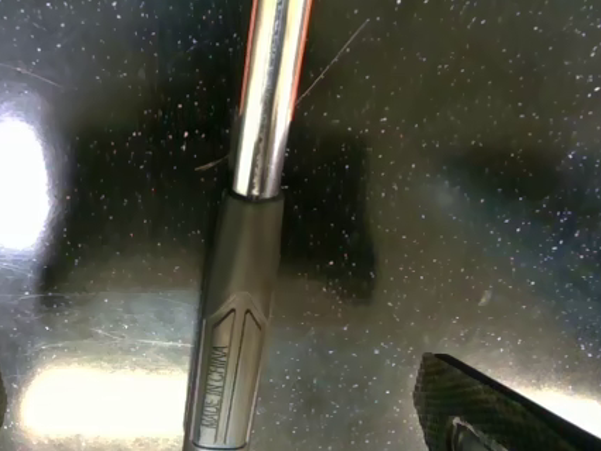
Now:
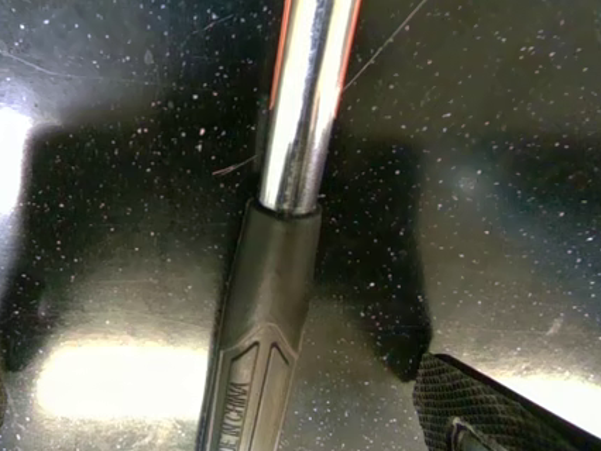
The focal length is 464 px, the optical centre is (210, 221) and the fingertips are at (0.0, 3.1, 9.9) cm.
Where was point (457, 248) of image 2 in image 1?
[400, 231]
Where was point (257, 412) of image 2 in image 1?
[235, 372]
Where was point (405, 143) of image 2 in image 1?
[352, 142]
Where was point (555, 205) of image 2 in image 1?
[476, 192]
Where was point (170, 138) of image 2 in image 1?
[159, 140]
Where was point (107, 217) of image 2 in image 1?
[107, 207]
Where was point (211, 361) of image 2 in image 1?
[196, 334]
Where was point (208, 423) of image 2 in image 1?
[194, 387]
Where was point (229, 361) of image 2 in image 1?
[210, 327]
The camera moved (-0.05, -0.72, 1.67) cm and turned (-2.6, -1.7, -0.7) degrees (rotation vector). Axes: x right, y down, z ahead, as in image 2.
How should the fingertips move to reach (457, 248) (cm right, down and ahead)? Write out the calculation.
Match in image 1: (400, 231)
Lens distortion: small
With the camera's turn undone = (400, 231) rotated by (2.6, 1.7, 0.7) degrees = (416, 212)
Disparity in x = 416 - 457 = -41 px
Pixels from centre = 416 - 210 = 206 px
Depth = (focal length · move right - pixels from centre · move ahead) / disparity = (464 · (-0.05) - 206 · 1.67) / (-41) = (-23.2 - 344.02) / (-41) = -367.22 / (-41) = 9.0 cm
Right of the camera = (x - centre x) · depth / focal length = (457 - 210) · 9.0 / 464 = 4.8 cm
Down from the camera = (y - centre y) · depth / focal length = (248 - 221) · 9.0 / 464 = 0.5 cm
From the fingertips = (right, down, depth) - fingertips = (4.8, 0.5, 9.0) - (0.0, 3.1, 9.9) = (4.8, -2.6, -0.9) cm
Between the fingers? no
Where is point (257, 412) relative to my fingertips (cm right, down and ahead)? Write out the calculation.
Match in image 1: (235, 372)
Lens distortion: small
With the camera's turn undone = (235, 372) rotated by (2.6, 1.7, 0.7) degrees = (247, 350)
Disparity in y = 350 - 412 = -62 px
Pixels from centre = 350 - 221 = 129 px
Depth = (focal length · move down - pixels from centre · move ahead) / disparity = (464 · (-0.72) - 129 · 1.67) / (-62) = (-334.08 - 215.43) / (-62) = -549.51 / (-62) = 8.9 cm
Right of the camera = (x - centre x) · depth / focal length = (257 - 210) · 8.9 / 464 = 0.9 cm
Down from the camera = (y - centre y) · depth / focal length = (412 - 221) · 8.9 / 464 = 3.7 cm
From the fingertips = (right, down, depth) - fingertips = (0.9, 3.7, 8.9) - (0.0, 3.1, 9.9) = (0.9, 0.6, -1.0) cm
Between the fingers? yes
